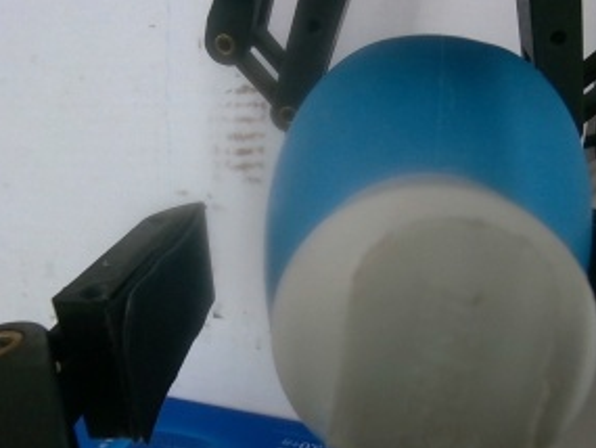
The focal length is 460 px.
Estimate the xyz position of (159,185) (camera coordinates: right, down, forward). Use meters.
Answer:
(-0.108, -0.031, 0.370)

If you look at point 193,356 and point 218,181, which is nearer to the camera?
point 218,181

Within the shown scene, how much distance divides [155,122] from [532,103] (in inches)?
12.71

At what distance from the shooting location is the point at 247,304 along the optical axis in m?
0.37

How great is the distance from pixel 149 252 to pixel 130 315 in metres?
0.01

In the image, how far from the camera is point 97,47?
1.174ft

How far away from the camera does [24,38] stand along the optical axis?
37.1cm

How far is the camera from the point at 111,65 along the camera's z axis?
0.36m

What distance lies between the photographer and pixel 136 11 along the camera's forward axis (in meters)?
0.34

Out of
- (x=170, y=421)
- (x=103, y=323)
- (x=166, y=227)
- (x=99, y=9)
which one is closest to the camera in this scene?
(x=103, y=323)

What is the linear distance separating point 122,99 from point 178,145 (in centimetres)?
5.7

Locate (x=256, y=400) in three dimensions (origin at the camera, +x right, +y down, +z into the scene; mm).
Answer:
(-34, 149, 390)

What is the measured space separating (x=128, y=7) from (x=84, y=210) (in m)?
0.16

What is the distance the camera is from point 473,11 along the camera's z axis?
11.35 inches

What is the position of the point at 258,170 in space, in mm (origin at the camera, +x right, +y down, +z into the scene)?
(-29, -40, 347)

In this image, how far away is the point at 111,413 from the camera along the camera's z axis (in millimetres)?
79

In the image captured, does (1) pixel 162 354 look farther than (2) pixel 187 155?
No

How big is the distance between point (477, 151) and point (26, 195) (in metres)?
0.42

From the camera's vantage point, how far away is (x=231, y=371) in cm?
39.0

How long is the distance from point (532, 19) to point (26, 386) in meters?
0.12

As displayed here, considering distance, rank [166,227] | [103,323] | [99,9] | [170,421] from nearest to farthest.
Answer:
1. [103,323]
2. [166,227]
3. [99,9]
4. [170,421]

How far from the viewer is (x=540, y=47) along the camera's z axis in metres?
0.10
